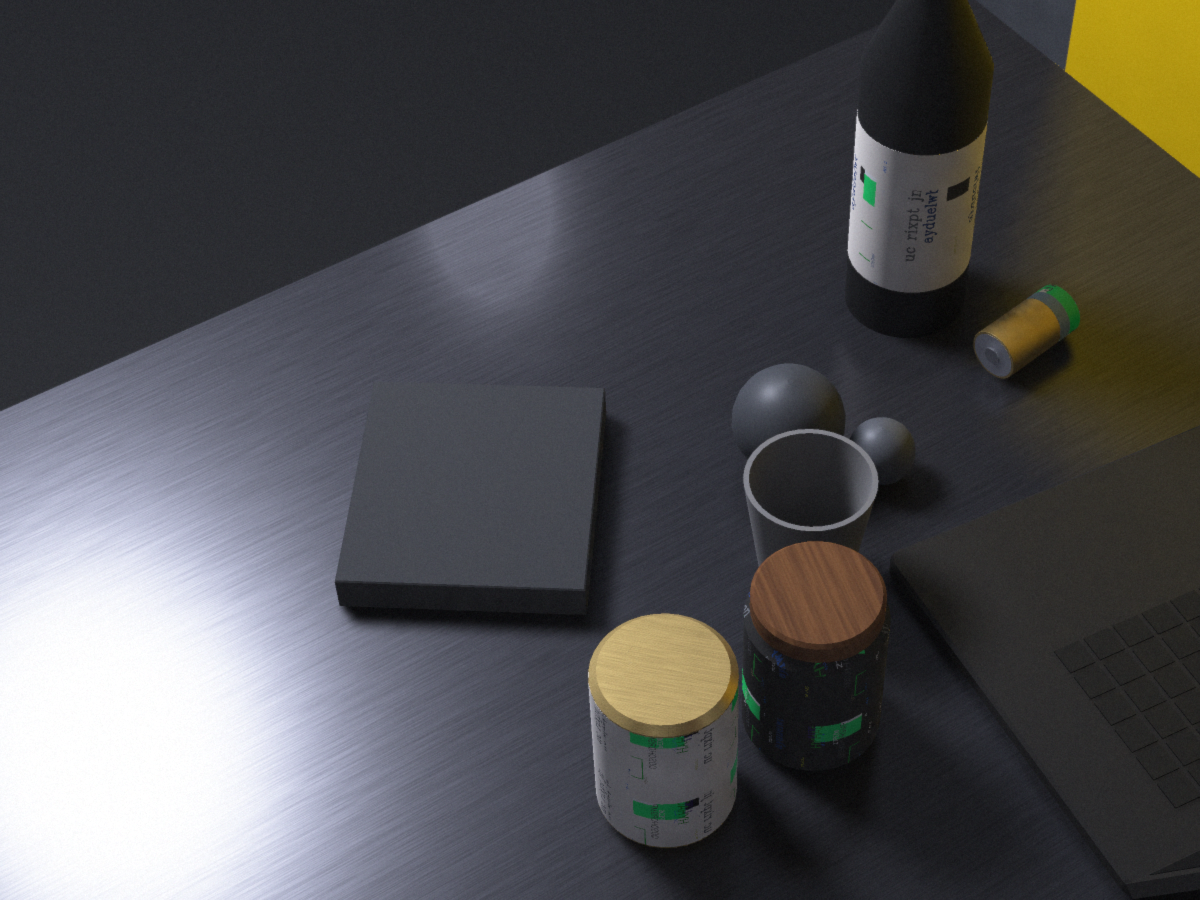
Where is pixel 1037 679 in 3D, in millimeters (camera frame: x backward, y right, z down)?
(-1153, 236, 124)

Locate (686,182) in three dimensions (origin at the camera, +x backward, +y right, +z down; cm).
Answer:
(-144.6, 5.8, -18.1)

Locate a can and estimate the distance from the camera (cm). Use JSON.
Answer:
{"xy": [664, 729], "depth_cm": 102.5}

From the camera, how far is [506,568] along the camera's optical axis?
3.942 feet

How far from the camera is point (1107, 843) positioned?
108.5 centimetres

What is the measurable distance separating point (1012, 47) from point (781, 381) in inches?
17.02

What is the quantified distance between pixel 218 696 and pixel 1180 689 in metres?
0.522

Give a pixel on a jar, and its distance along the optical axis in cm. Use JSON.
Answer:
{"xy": [814, 655], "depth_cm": 105.5}

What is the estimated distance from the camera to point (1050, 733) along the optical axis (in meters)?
1.130

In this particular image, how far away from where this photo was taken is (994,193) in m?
1.427

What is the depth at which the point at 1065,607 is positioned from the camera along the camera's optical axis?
118.4cm

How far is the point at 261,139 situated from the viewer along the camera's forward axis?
2944 millimetres

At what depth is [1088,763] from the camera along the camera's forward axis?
3.663 feet

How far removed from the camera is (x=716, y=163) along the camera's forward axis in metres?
1.458

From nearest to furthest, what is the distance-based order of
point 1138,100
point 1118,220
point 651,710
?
point 651,710
point 1118,220
point 1138,100

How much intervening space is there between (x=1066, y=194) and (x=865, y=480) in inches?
13.99

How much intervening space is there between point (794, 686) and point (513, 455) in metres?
0.263

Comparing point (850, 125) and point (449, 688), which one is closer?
point (449, 688)

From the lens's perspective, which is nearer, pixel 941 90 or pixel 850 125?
pixel 941 90
